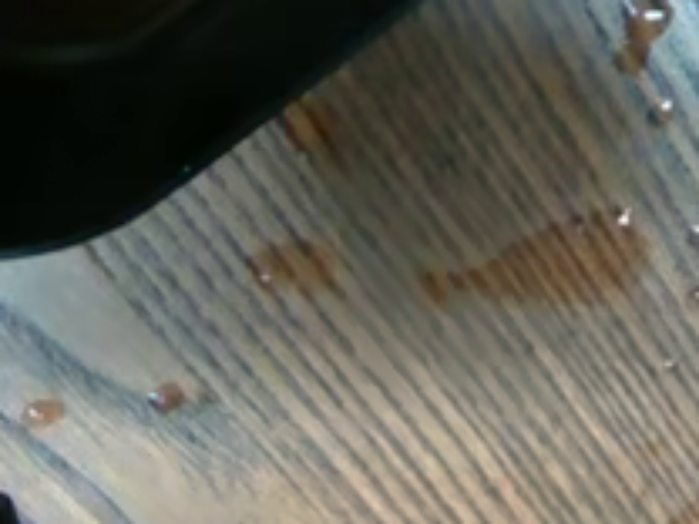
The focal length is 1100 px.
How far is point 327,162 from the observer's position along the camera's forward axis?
0.475 feet

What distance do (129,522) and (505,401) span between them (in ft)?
0.185

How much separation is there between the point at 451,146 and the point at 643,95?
0.087 feet

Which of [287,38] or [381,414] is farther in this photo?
[381,414]

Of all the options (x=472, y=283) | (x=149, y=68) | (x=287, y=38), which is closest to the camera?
(x=287, y=38)

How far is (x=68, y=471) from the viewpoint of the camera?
16.4 cm

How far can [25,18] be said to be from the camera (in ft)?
0.435

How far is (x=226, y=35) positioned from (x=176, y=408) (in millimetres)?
59

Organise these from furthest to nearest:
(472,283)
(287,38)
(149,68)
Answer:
(472,283), (149,68), (287,38)

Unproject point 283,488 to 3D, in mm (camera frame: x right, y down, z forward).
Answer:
(-9, 33, 166)

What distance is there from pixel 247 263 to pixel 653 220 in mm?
56

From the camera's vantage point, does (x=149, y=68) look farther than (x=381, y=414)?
No

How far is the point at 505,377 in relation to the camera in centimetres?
15.9

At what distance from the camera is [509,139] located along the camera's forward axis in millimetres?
143

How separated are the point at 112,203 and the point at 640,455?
97 millimetres

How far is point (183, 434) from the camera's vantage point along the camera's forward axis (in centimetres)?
16.2

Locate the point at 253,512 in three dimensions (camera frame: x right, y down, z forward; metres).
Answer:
(-0.013, 0.036, 0.168)

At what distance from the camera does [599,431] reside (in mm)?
163

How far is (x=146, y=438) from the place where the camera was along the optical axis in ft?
0.533

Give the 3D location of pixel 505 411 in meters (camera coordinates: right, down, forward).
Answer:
(0.023, 0.022, 0.162)

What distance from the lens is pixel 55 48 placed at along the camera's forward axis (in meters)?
0.134

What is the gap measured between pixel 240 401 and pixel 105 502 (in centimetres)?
2.5
